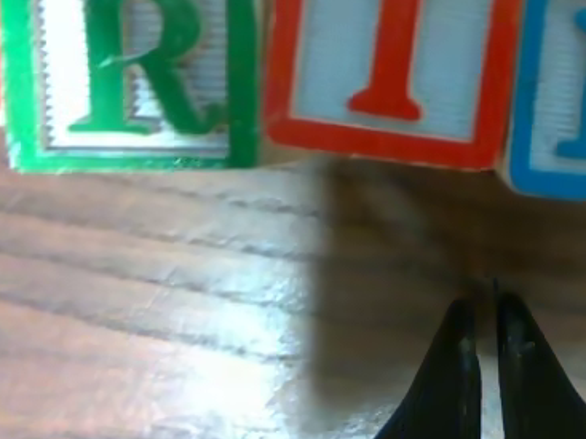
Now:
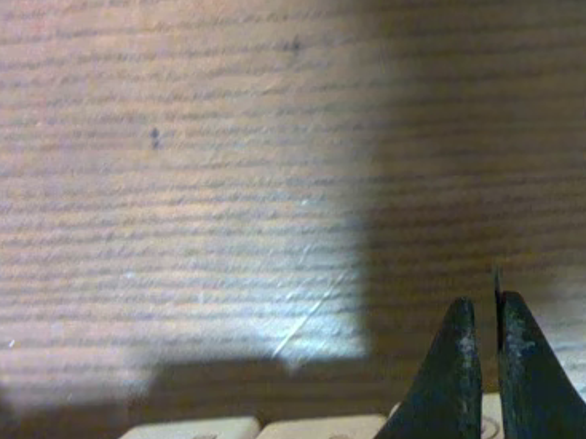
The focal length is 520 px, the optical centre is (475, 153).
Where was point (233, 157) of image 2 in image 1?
out of view
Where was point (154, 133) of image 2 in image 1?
out of view
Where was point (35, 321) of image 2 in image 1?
out of view
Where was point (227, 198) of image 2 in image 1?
out of view
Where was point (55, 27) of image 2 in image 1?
out of view
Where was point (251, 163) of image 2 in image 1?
out of view
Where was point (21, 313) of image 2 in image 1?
out of view
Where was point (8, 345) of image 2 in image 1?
out of view
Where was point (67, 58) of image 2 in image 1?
out of view
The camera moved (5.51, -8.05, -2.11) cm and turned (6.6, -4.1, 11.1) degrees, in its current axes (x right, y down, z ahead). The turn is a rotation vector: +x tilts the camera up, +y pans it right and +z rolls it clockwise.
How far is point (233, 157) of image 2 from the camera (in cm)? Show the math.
Match in image 1: out of view, so can't triangulate
Depth: about 11.8 cm
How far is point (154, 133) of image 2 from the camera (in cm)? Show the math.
Match in image 1: out of view, so can't triangulate
Depth: about 11.8 cm
